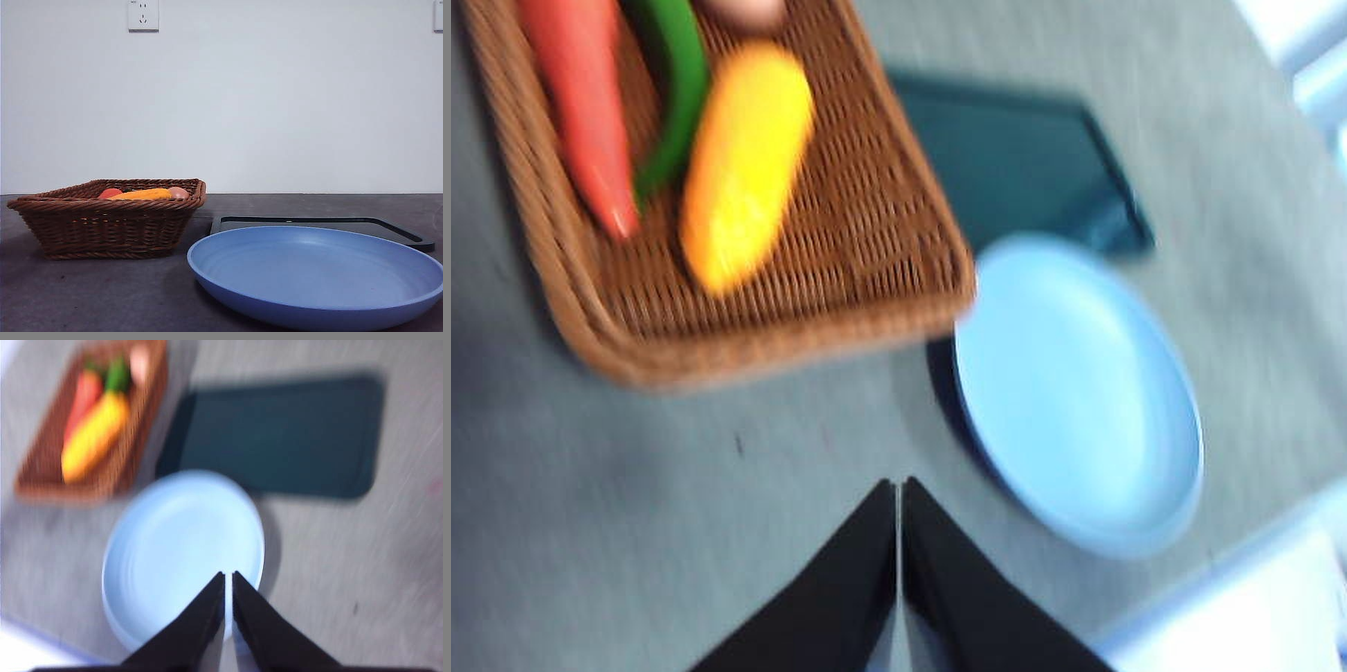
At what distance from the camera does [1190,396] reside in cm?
47.9

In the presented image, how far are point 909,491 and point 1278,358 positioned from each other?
597 millimetres

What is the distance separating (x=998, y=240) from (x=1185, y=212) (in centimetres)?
26.1

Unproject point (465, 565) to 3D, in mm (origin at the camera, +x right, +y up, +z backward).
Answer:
(-153, -81, -241)

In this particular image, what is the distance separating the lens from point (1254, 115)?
828 millimetres

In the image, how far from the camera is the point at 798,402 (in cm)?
33.7

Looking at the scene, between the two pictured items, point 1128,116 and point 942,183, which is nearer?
point 942,183

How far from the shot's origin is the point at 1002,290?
44.6 centimetres

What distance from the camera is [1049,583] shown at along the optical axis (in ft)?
1.216

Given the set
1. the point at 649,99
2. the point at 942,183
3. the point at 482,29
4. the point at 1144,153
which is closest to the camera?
the point at 482,29

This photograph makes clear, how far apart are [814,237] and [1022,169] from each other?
0.217m

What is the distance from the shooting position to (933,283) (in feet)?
1.153

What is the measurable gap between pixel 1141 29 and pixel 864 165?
549 mm

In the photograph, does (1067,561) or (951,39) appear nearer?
(1067,561)

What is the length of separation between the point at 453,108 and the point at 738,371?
192 mm

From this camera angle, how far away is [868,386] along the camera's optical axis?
0.362 metres

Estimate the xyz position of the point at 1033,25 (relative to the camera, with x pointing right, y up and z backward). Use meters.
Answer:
(0.126, 0.292, -0.636)

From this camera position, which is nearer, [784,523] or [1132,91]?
[784,523]

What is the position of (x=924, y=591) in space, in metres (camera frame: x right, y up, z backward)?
(0.003, -0.034, -0.091)

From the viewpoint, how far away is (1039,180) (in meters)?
0.523

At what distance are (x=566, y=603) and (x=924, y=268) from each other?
0.217 meters

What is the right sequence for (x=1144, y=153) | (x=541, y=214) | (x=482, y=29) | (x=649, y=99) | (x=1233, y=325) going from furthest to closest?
(x=1144, y=153), (x=1233, y=325), (x=649, y=99), (x=482, y=29), (x=541, y=214)

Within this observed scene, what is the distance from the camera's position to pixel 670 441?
297 millimetres
